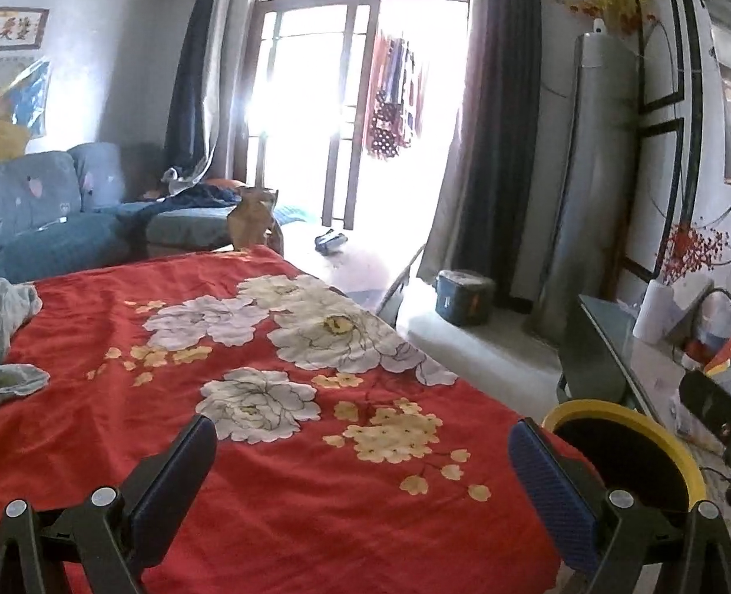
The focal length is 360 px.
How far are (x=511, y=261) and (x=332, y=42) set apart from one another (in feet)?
6.73

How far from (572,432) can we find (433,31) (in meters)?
2.98

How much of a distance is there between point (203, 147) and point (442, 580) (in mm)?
2843

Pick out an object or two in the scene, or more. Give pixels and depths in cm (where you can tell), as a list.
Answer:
- blue sofa [12,217]
- red floral tablecloth [259,500]: 20.5 cm

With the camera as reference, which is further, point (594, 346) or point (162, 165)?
point (162, 165)

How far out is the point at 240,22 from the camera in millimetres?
2177

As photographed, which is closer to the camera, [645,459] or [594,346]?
[645,459]

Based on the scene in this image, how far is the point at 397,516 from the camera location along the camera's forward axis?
205 millimetres

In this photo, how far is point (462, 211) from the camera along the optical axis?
2032mm

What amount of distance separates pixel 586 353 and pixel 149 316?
122.7 cm

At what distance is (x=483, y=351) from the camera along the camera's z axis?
5.541ft

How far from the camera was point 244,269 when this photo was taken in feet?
2.05

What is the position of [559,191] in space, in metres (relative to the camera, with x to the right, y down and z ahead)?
(1.126, -0.633, 1.837)

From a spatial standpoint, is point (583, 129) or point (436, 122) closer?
point (583, 129)

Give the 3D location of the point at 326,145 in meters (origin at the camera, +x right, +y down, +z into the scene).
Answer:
(-0.285, -1.120, 2.507)

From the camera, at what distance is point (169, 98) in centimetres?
253.1

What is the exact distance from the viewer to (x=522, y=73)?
1.68m

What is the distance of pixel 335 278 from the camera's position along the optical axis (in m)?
1.12
